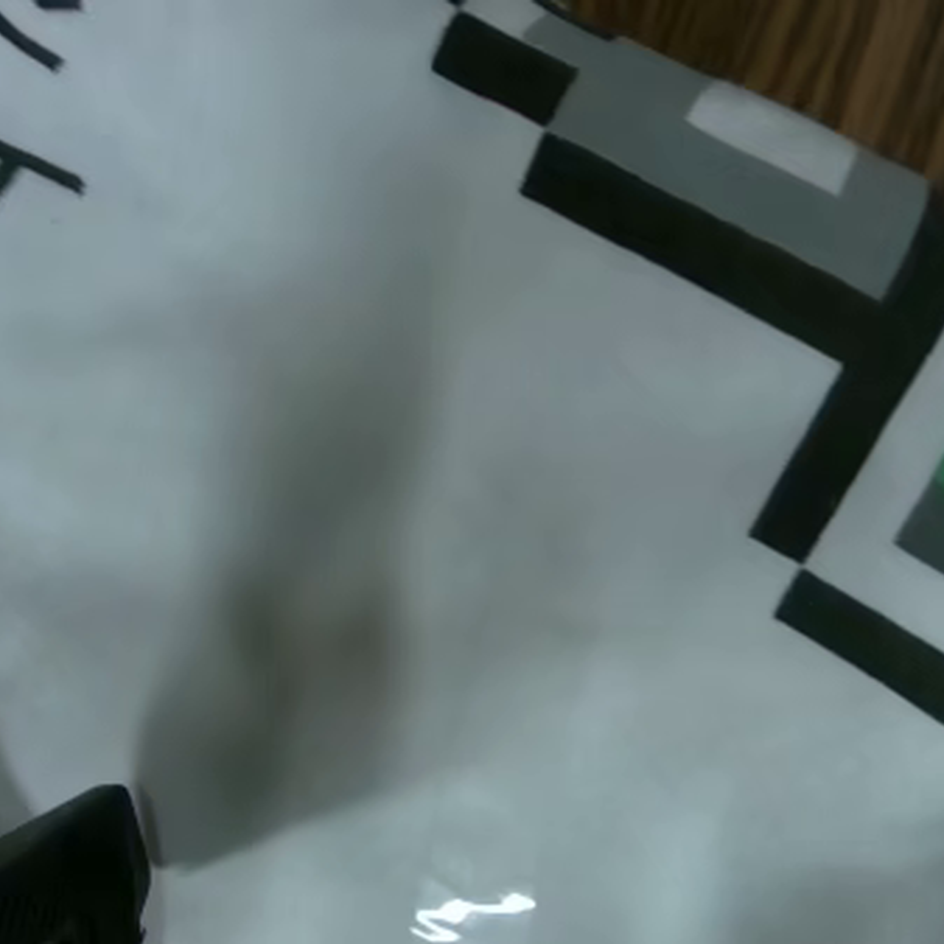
**How much should the end effector move right or left, up or down, and forward or back to get to the fabric at x=401, y=477?**
left 2.0cm, then up 3.5cm, then forward 1.3cm

